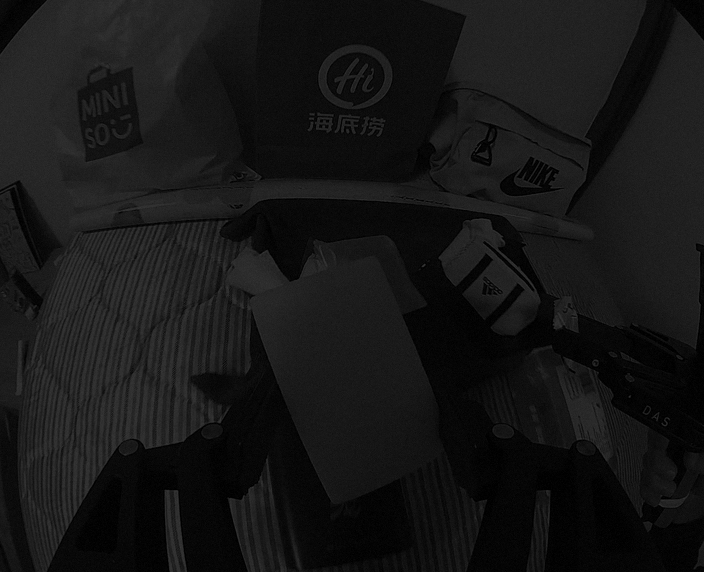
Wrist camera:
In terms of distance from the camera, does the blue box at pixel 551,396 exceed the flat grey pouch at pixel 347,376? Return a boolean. true
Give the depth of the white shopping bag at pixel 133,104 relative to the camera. 0.19 meters
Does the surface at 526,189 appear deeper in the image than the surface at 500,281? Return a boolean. true
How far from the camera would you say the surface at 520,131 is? 0.36 meters
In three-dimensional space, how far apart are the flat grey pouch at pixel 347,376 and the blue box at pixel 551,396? 0.22 meters
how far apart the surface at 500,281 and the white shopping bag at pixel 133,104 0.42 meters
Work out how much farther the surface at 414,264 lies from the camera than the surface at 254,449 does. 0.26 meters
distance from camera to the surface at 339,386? 0.10 meters
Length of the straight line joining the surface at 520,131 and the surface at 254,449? 0.49 meters
